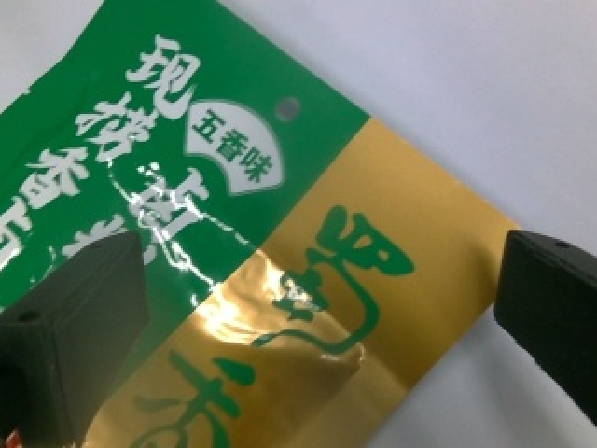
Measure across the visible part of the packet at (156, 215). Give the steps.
True size ≈ 16.0 cm
Opposite edges: (16, 101), (392, 408)
Size in pixels = sqrt((392 - 16)^2 + (408 - 101)^2) = 485 px
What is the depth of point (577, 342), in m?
0.071
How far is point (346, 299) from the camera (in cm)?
11.6
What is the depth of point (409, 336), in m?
0.112
